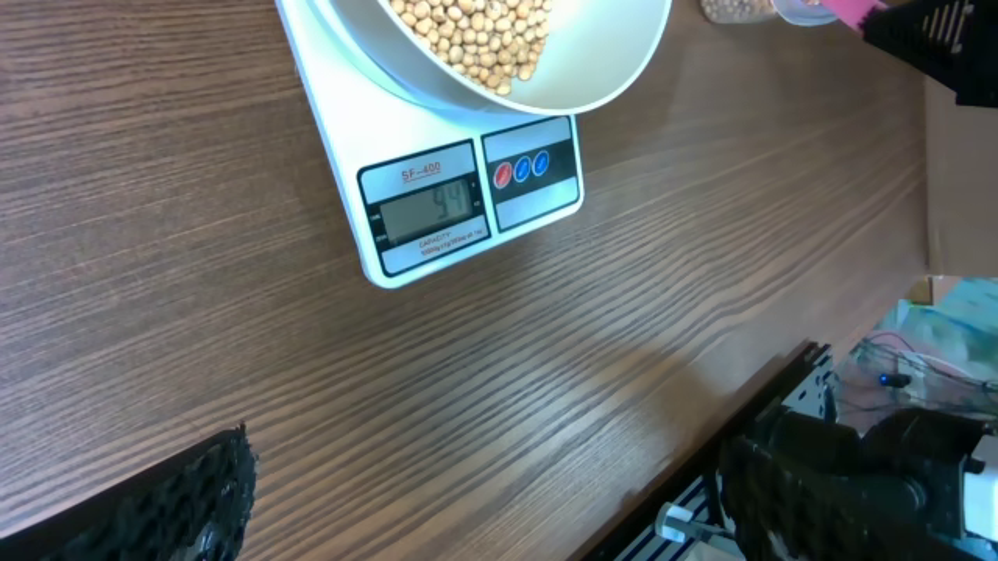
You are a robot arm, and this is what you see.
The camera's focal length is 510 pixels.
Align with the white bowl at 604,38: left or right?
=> Right.
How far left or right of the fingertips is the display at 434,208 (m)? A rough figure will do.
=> Left by 0.03 m.
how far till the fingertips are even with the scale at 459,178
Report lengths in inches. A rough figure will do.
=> 8 in.
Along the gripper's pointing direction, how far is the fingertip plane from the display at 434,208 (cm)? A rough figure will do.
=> 18 cm.
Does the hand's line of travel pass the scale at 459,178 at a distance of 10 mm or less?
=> Nope.
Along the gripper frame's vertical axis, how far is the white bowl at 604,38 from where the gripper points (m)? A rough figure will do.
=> Up by 0.07 m.
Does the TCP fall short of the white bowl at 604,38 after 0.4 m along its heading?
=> Nope.
